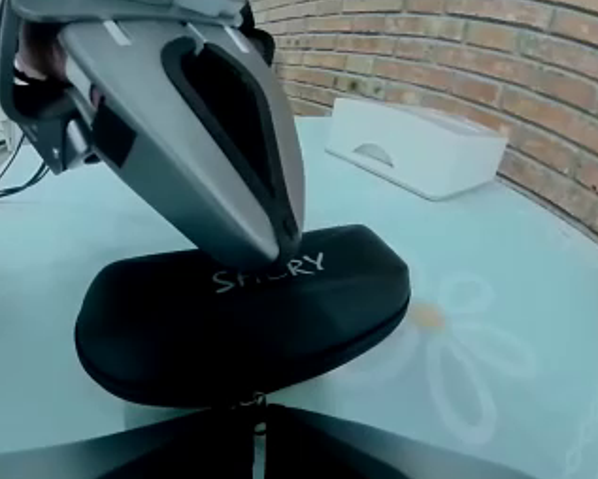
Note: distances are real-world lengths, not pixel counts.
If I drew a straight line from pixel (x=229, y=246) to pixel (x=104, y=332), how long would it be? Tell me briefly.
56 mm or so.
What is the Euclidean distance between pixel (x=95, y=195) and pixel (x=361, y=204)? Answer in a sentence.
They're about 291 mm apart.
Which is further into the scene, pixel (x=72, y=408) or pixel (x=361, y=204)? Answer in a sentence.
It's pixel (x=361, y=204).
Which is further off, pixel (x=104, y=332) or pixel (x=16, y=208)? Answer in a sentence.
The farther one is pixel (x=16, y=208).
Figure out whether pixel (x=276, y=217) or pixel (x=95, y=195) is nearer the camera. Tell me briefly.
pixel (x=276, y=217)
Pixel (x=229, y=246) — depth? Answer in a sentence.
The camera is 93 mm from pixel (x=229, y=246).
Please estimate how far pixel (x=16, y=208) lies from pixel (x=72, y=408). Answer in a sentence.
It comes to 271 mm.
